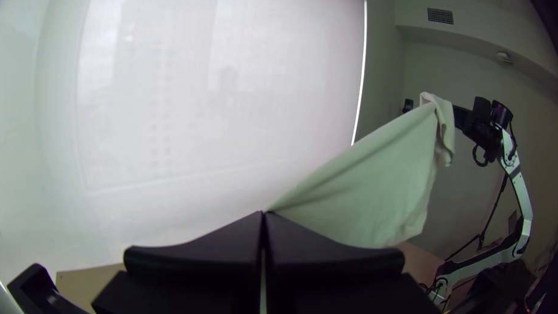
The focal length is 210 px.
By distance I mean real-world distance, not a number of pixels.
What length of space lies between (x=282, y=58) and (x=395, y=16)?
1.399 metres

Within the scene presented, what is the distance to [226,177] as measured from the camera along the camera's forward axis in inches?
25.72

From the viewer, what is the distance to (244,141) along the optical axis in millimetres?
664

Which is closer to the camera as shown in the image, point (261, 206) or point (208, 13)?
point (208, 13)

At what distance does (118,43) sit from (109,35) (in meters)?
0.037

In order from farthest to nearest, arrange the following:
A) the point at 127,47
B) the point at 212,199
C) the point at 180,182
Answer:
the point at 212,199, the point at 180,182, the point at 127,47

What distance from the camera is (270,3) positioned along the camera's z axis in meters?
0.560

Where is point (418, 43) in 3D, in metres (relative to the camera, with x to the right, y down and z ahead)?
(1.339, -1.071, 1.428)

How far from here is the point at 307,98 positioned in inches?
31.71

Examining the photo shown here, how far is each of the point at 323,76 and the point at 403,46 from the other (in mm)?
1380

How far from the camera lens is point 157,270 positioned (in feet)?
0.116

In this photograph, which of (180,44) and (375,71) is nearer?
(180,44)

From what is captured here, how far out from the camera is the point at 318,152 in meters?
0.951

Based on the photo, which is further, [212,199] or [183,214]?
[212,199]

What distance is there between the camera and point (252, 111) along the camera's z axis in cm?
65.2

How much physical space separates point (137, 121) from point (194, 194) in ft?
0.912

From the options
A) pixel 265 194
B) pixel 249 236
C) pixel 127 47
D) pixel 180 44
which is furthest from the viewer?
pixel 265 194

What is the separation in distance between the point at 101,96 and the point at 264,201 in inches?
26.08

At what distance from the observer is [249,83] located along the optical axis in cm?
61.2

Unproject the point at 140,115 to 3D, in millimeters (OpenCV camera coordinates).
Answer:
(-338, -105, 424)

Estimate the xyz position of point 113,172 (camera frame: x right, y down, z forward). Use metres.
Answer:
(-0.417, 0.037, 0.405)

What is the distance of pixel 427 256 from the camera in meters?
0.617

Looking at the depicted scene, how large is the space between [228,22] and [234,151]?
0.404 metres
